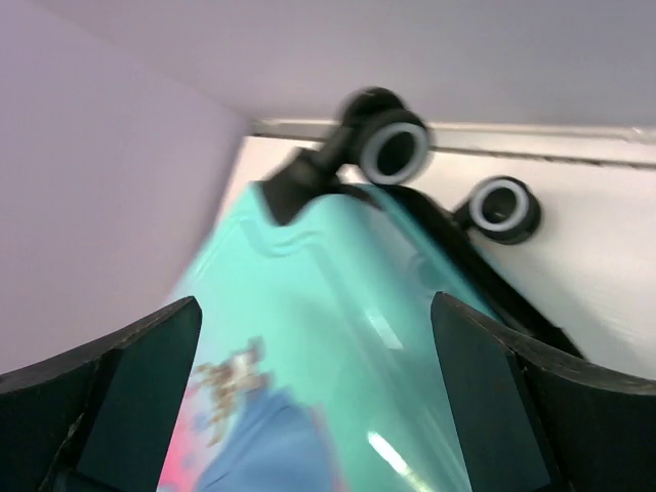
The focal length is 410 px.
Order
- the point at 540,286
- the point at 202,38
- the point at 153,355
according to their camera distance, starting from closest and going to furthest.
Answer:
the point at 153,355, the point at 540,286, the point at 202,38

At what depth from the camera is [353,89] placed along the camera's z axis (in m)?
0.472

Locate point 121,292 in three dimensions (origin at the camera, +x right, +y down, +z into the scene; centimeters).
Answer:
(-35.2, 7.0, 70.3)

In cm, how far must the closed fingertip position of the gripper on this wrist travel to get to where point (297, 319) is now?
7.1

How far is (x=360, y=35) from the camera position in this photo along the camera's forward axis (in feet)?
1.186

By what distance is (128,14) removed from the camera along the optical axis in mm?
505

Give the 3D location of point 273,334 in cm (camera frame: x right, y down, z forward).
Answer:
(-2.9, 4.6, 22.8)

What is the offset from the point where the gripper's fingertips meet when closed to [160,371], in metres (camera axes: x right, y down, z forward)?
(-0.041, 0.014, -0.035)

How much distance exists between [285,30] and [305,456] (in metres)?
0.383

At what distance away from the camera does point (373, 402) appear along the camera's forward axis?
17.5 centimetres

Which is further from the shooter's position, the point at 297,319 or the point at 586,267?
the point at 586,267

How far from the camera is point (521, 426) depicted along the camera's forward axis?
0.080m

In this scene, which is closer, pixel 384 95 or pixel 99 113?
pixel 384 95

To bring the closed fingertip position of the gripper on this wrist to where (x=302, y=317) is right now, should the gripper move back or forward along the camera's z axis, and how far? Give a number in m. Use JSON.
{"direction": "forward", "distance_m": 0.066}

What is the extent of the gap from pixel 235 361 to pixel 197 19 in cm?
39.4

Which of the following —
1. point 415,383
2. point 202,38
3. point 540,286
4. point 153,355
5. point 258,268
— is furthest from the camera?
point 202,38

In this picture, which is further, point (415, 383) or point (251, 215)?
point (251, 215)

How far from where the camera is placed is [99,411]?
0.279 ft

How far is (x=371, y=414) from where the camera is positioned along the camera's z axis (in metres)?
0.174

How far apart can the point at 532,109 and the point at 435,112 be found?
112mm

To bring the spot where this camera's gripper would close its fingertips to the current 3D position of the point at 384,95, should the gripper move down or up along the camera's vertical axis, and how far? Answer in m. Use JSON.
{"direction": "up", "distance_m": 0.117}

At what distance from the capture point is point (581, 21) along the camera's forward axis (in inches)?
9.74

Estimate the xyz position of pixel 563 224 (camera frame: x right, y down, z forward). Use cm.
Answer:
(21.3, -2.4, 35.9)

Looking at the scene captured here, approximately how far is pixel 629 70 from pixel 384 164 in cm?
18.4

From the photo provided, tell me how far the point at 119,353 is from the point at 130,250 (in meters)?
0.665

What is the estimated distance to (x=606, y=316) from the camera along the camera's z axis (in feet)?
1.049

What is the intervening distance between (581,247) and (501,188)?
84mm
